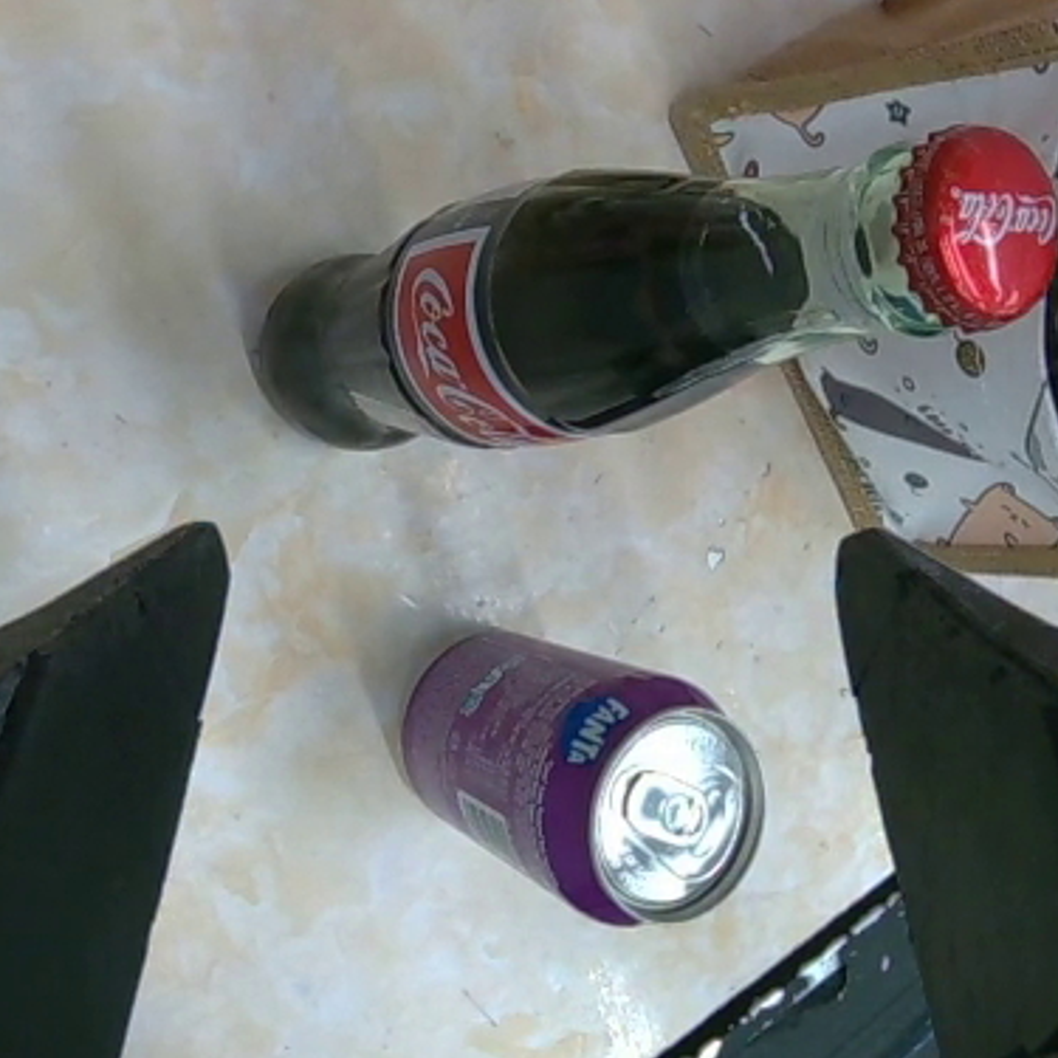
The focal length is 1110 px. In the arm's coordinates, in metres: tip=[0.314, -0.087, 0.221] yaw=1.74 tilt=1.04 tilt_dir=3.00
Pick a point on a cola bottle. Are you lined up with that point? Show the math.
Cola bottle: pixel (582, 303)
Where the gripper would land if lowered straight down: (228, 538)
Error right in the picture ≈ 0.030 m
Error up in the picture ≈ 0.045 m
Picture right, in the arm's axes = (cos(yaw), sin(yaw)) = (cos(1.74), sin(1.74)) = (-0.168, 0.986)
Picture up, in the arm's axes = (-sin(yaw), cos(yaw)) = (-0.986, -0.168)
Move = error right × picture right + error up × picture up = 0.030 × (-0.168, 0.986) + 0.045 × (-0.986, -0.168) = (-0.049, 0.022) m
New position = tip + move = (0.314, -0.087) + (-0.049, 0.022) = (0.265, -0.065) m
Length of the move = √((-0.049)² + 0.022²) = 0.054 m
Lined up (within 0.02 m)? 0.054 ≥ 0.02, so no
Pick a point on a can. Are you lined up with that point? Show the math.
Can: pixel (588, 768)
Where the gripper would land if lowered straight down: (228, 538)
Error right in the picture ≈ 0.069 m
Error up in the picture ≈ -0.055 m
Picture right, in the arm's axes = (cos(yaw), sin(yaw)) = (cos(1.74), sin(1.74)) = (-0.168, 0.986)
Picture up, in the arm's axes = (-sin(yaw), cos(yaw)) = (-0.986, -0.168)
Move = error right × picture right + error up × picture up = 0.069 × (-0.168, 0.986) + (-0.055) × (-0.986, -0.168) = (0.043, 0.077) m
New position = tip + move = (0.314, -0.087) + (0.043, 0.077) = (0.357, -0.010) m
Length of the move = √(0.043² + 0.077²) = 0.088 m
Lined up (within 0.02 m)? 0.088 ≥ 0.02, so no
